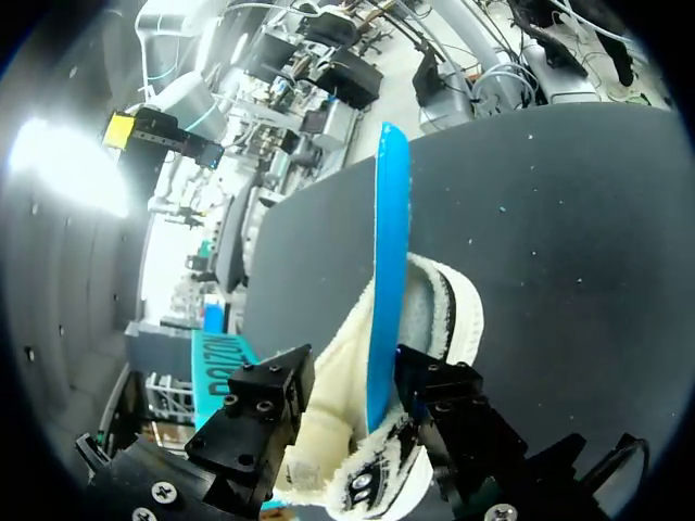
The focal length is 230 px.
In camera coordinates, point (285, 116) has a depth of 167 centimeters.
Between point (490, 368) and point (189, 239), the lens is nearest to point (490, 368).
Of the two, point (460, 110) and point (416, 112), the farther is point (416, 112).
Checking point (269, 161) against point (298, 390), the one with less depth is point (298, 390).
